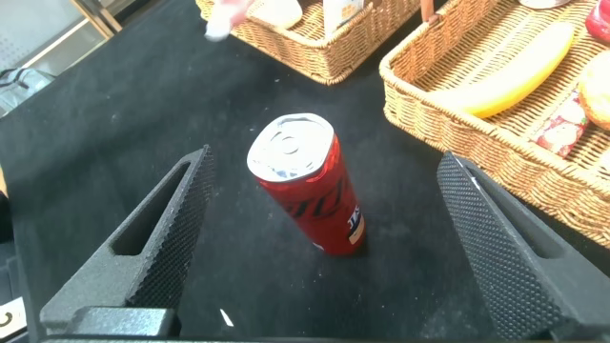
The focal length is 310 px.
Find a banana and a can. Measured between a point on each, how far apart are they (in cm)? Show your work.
Banana: at (488, 96), depth: about 29.8 cm
Can: at (295, 158), depth: about 19.0 cm
Offset across the image: about 19.5 cm
Depth offset = 29.8 - 19.0 = 10.8 cm
Straight-line distance = sqrt(offset across the image^2 + depth offset^2) = sqrt(19.5^2 + 10.8^2) = 22.3 cm
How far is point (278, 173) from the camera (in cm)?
18.7
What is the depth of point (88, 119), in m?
0.554
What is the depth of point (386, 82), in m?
0.326
